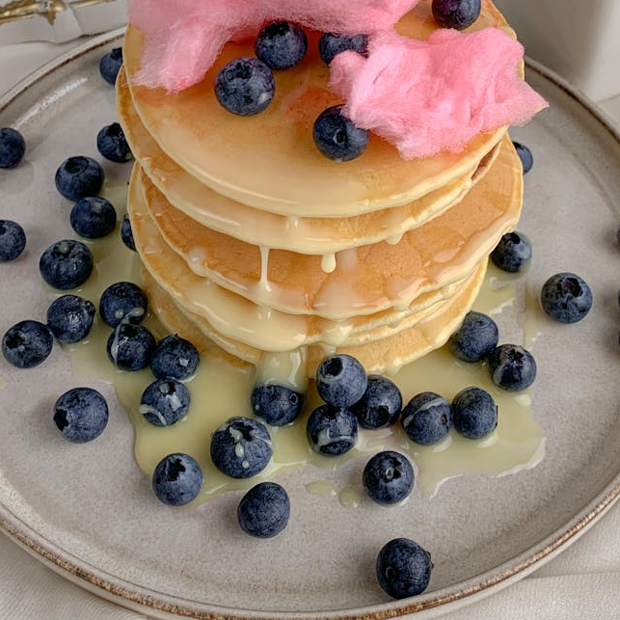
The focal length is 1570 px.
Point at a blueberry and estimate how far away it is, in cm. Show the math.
Position in the image: (241, 447)
Edge pixels: (221, 471), (261, 422)
Apparent size = √((261 - 221)² + (471 - 422)²) = 63 px
Actual size ≈ 1.7 cm
Distance from the camera = focal length · actual size / apparent size = 1570 · 1.7 / 63 = 42.4 cm
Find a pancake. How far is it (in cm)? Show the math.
Position in the image: (354, 266)
Edge pixels: (131, 217), (516, 220)
Apparent size = √((516 - 131)² + (220 - 217)²) = 385 px
Actual size ≈ 10.2 cm
Distance from the camera = focal length · actual size / apparent size = 1570 · 10.2 / 385 = 41.6 cm
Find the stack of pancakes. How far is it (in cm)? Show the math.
Position in the image: (308, 220)
Edge pixels: (131, 185), (487, 257)
Apparent size = √((487 - 131)² + (257 - 185)²) = 363 px
Actual size ≈ 9.5 cm
Distance from the camera = focal length · actual size / apparent size = 1570 · 9.5 / 363 = 41.1 cm
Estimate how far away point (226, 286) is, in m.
0.41
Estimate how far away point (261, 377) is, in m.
0.43
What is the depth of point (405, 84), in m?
0.38
